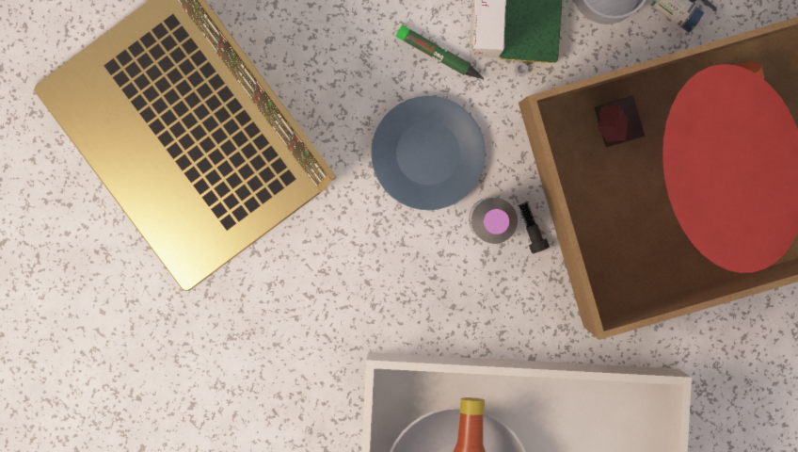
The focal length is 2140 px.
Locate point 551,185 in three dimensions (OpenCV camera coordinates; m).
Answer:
(0.183, -0.048, 2.559)

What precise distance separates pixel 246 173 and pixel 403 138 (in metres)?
0.206

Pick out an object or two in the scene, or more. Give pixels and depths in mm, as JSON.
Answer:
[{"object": "battery", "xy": [679, 12], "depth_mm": 2701}, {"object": "block", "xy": [613, 123], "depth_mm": 2641}]

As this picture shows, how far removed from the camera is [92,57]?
272.5 cm

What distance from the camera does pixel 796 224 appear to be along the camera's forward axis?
8.449 ft

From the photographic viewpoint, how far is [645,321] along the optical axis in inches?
99.29

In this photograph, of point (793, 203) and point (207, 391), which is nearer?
point (793, 203)

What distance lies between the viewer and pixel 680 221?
245.0 centimetres

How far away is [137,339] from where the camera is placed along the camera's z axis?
2744 mm

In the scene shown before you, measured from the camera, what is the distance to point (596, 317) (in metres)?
2.522

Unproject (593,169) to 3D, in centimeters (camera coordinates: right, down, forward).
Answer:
(24.9, -7.2, 273.5)

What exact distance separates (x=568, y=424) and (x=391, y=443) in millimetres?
230

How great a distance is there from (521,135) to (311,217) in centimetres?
28.9

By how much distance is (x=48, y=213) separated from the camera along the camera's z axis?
2.741 meters

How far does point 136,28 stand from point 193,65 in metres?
0.086

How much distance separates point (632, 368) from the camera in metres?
2.707
